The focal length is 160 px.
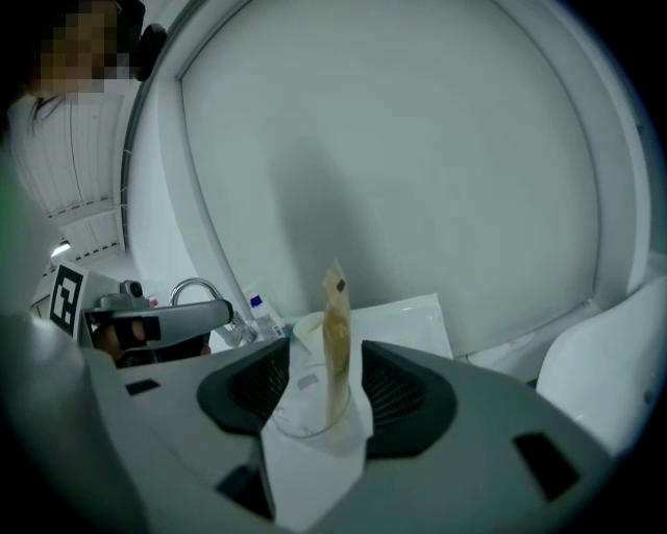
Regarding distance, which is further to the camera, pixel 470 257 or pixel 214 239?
pixel 214 239

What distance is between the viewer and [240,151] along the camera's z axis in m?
0.45

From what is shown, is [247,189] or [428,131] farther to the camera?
[247,189]

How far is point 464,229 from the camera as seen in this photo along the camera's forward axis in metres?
0.32

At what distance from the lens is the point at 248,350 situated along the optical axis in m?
0.07

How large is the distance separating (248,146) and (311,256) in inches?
17.66

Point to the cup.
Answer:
(297, 412)

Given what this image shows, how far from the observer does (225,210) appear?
570mm

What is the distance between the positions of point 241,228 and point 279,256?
209mm

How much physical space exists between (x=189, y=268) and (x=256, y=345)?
2.509 ft

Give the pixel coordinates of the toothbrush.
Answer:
(336, 333)

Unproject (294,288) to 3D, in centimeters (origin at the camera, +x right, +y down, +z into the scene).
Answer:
(-12.8, 8.1, 56.5)

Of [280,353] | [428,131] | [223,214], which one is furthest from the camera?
[223,214]

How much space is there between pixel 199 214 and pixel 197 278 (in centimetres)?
44.4

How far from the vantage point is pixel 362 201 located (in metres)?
0.39

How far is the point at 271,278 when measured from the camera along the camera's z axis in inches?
23.33

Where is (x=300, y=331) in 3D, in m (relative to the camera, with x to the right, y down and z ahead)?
(-0.060, 0.135, 0.310)

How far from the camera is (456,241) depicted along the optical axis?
1.087 feet

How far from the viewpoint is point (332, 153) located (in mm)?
365
